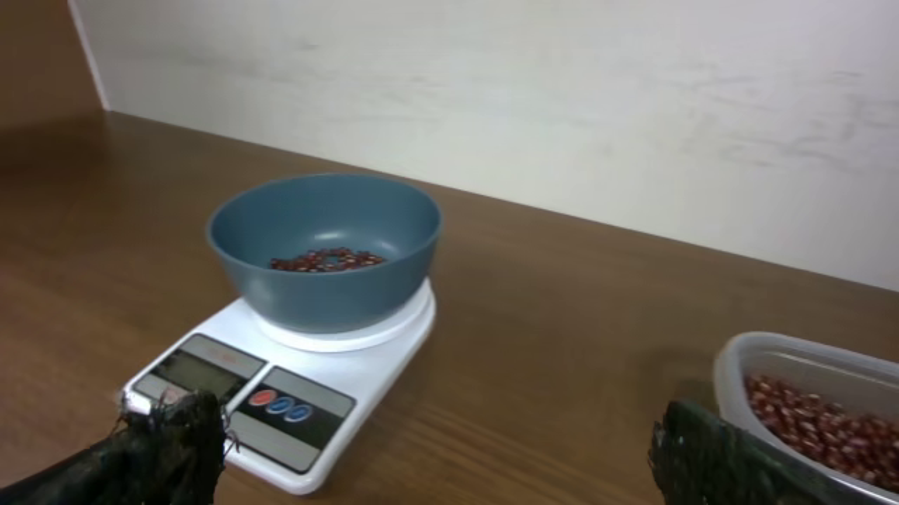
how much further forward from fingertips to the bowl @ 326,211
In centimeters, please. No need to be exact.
32 cm.
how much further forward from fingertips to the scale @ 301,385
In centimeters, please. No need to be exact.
16 cm.
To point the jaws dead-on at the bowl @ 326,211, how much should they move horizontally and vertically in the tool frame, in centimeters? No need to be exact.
Left by 11 cm, then down by 7 cm.
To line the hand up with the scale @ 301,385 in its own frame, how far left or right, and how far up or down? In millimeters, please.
Left by 96 mm, then down by 133 mm.
